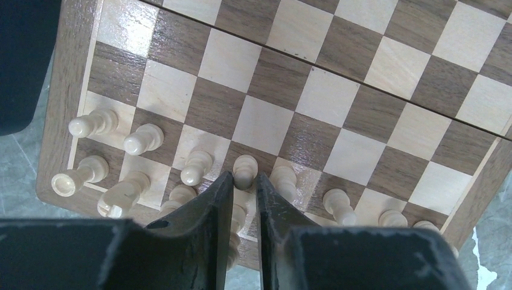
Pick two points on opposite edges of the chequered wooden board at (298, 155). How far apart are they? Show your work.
Actual span ≈ 24.6 cm
Edges: (86, 90), (457, 205)
Span in the image = √((457 - 86)² + (205 - 90)²) = 388 px
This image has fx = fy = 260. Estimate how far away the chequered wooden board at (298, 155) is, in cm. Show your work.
Distance from the camera = focal length · actual span / span in the image = 260 · 24.6 / 388 = 16.5 cm
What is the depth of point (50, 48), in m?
0.165
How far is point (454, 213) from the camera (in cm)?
17.1
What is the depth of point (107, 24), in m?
0.147
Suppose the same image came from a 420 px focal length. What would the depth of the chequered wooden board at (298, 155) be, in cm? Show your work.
Distance from the camera = focal length · actual span / span in the image = 420 · 24.6 / 388 = 26.6 cm
